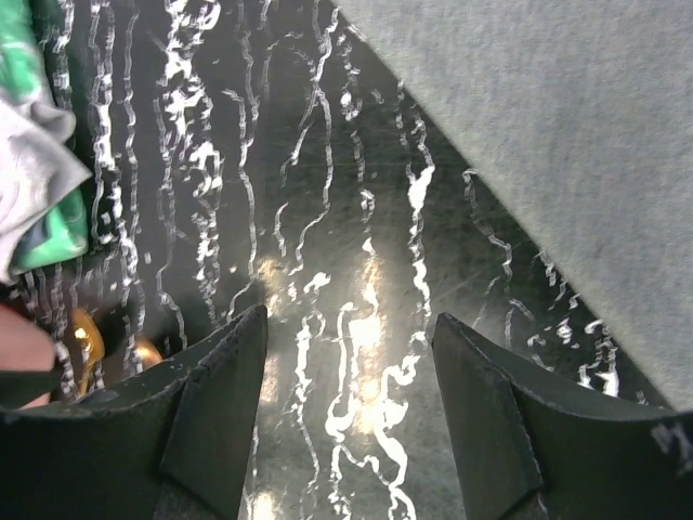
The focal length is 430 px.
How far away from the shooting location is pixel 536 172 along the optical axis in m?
0.250

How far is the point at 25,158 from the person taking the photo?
0.381 metres

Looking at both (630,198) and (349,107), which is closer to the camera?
(630,198)

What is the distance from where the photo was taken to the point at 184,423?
0.078 metres

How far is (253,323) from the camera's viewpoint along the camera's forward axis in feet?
0.431

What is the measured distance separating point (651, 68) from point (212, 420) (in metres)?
0.268

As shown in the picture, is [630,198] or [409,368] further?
[409,368]

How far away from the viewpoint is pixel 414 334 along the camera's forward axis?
0.290 meters

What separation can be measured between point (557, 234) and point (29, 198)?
0.440m

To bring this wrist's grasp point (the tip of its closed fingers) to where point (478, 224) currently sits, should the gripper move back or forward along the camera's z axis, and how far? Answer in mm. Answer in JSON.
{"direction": "forward", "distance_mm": 118}

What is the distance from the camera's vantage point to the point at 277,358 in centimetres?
34.0

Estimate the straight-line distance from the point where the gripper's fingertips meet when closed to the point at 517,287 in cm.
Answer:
15.2

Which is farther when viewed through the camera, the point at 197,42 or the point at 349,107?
the point at 197,42

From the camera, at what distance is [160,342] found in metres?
0.397

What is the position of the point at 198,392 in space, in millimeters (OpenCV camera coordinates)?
(-31, 26, 85)

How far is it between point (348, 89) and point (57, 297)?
394mm

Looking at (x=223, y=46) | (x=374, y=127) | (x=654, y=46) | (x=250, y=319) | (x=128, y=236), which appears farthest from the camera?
(x=128, y=236)

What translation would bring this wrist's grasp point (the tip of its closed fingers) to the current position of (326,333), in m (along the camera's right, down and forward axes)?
(-0.017, 0.032, 0.170)

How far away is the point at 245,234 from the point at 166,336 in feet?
0.441

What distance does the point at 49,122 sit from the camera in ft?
1.360

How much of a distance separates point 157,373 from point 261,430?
0.950ft

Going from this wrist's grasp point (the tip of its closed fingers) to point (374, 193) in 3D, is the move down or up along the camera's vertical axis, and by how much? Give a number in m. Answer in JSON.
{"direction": "up", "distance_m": 0.069}

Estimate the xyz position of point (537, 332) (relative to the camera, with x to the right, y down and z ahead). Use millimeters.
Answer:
(113, 41, 256)

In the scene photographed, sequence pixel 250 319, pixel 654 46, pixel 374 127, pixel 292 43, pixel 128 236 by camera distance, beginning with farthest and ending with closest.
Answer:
pixel 128 236
pixel 292 43
pixel 374 127
pixel 654 46
pixel 250 319

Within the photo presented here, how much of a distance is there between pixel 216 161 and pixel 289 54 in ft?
0.344

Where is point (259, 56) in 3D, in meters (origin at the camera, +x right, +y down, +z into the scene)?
(-0.071, -0.161, 0.328)

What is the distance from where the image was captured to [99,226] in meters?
0.424
